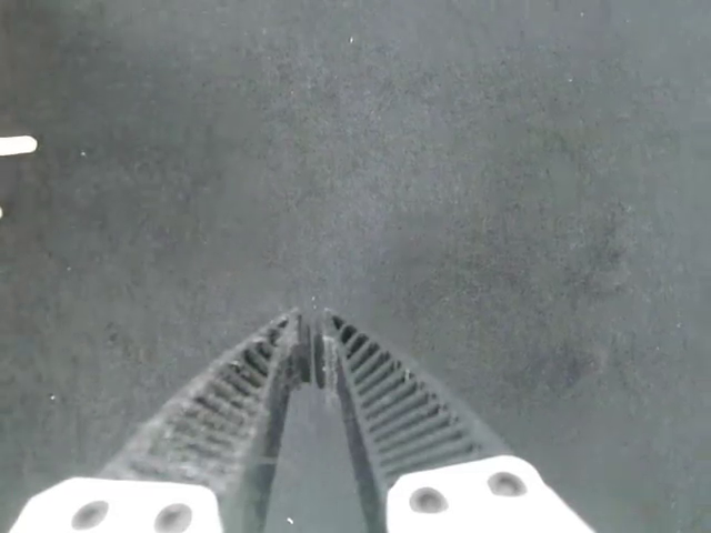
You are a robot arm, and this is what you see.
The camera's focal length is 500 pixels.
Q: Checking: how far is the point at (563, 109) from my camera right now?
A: About 221 millimetres.
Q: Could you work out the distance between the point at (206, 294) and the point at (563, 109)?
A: About 170 millimetres.
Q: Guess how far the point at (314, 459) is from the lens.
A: About 186 millimetres.
